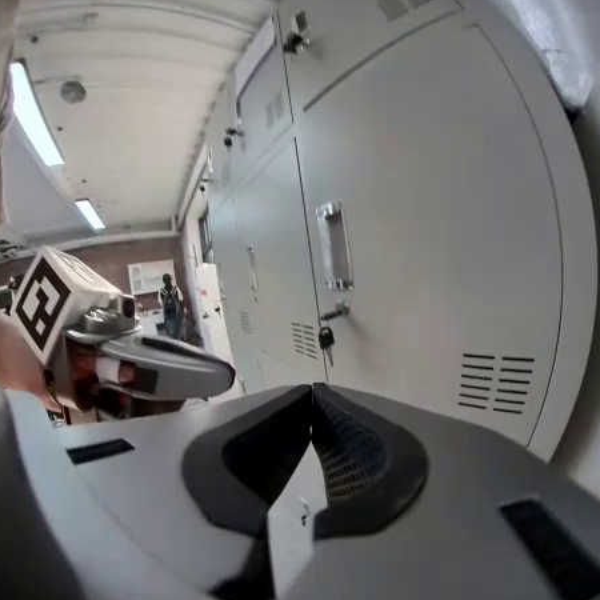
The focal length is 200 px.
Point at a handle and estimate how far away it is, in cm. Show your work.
Location: (332, 246)
Endpoints: (328, 203), (340, 291)
Size in the image = √((340 - 328)² + (291 - 203)²) = 89 px
Actual size ≈ 11.9 cm
Depth = focal length × actual size / size in the image = 200 × 11.9 / 89 = 26.7 cm
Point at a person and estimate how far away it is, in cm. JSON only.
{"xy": [167, 299], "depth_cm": 330.9}
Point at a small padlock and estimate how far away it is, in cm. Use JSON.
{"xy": [324, 339], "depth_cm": 24.2}
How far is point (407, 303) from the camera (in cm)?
19.8
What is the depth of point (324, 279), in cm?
28.8
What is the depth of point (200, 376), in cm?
13.5
